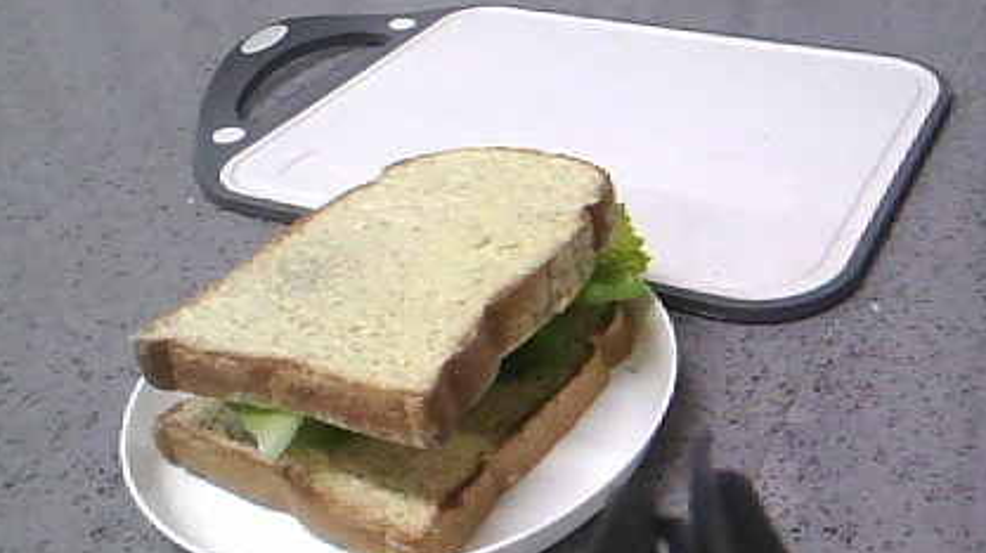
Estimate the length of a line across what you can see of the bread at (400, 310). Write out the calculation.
Physical span ~ 13.8 cm
Edge pixels: (267, 403), (601, 171)
Span in the image = sqrt((601 - 267)**2 + (403 - 171)**2) = 407 px
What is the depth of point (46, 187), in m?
0.56
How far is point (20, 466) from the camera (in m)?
0.40
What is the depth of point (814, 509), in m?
0.36
